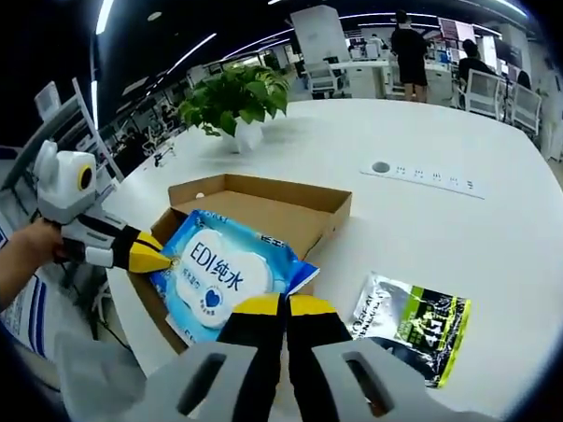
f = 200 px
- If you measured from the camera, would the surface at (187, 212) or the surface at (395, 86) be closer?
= surface at (187, 212)
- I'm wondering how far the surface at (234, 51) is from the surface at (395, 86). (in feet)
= 17.0
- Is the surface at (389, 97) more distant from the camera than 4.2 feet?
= yes
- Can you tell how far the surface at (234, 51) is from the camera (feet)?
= 14.9
